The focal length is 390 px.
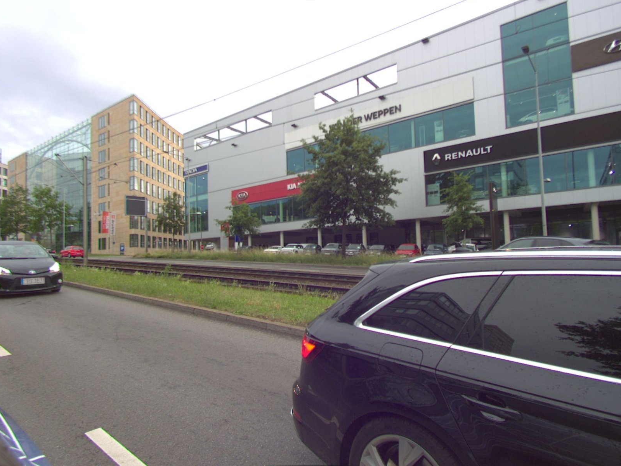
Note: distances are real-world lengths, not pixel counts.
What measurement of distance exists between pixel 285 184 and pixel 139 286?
3690cm

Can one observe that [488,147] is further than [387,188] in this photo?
Yes

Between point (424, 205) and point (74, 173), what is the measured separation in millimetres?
28800

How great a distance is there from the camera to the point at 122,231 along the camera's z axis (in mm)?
72442

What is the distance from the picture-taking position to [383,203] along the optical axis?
106 ft

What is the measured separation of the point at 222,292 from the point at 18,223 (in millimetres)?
84720

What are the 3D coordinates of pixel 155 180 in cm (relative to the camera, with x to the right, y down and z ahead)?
(-3195, -1043, 7983)

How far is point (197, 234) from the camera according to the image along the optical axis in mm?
59130

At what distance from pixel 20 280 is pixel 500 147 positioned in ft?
108

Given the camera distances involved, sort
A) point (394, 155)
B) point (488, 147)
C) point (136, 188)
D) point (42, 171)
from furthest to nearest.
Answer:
point (136, 188), point (394, 155), point (488, 147), point (42, 171)

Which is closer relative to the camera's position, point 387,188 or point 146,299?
point 146,299

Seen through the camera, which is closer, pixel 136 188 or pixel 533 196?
pixel 533 196

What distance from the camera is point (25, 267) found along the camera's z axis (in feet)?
35.6

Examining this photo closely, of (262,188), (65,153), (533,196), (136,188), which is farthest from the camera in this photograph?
(136,188)

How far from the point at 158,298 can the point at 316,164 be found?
23624 mm

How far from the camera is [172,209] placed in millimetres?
45869

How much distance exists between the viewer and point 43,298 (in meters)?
10.4

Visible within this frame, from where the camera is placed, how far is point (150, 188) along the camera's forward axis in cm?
7718

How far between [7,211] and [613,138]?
95.2 meters

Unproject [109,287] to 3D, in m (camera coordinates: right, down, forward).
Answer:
(-5.91, 1.56, 11.41)

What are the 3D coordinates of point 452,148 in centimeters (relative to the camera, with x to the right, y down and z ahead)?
(1276, -740, 3464)

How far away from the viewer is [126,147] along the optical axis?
237ft

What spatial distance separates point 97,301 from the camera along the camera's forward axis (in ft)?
31.7
